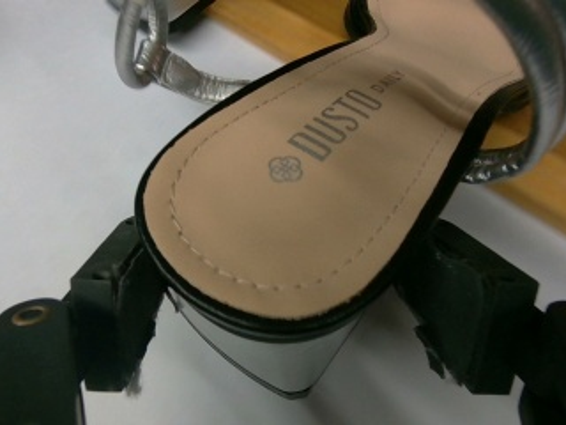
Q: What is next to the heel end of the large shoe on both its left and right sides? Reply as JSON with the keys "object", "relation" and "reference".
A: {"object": "black gripper jaws", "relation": "next to", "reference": "heel end of the shoe"}
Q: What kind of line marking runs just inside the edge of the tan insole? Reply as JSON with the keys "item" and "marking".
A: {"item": "tan insole", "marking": "line of stitching"}
Q: which of the spot at (101,135) and the spot at (382,307) does the camera see from farther away
Answer in a sentence.
A: Checking the spot at (101,135) against the spot at (382,307), the farther from the camera turns out to be the spot at (101,135).
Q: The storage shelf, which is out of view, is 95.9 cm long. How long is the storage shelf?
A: The storage shelf is 95.9 cm long.
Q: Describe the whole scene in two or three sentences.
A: A sandal with a tan insole and silver straps is seen close up, with its heel end between two black gripper jaws. Behind it are a pale surface and a strip of yellowish-brown wood. Part of another shoe shows at the top left.
Q: depth check: the spot at (154,392) vs the sandal at pixel (298,193), which is farther
Answer in a sentence.
A: Of the spot at (154,392) and the sandal at pixel (298,193), the one with the larger depth is the spot at (154,392).
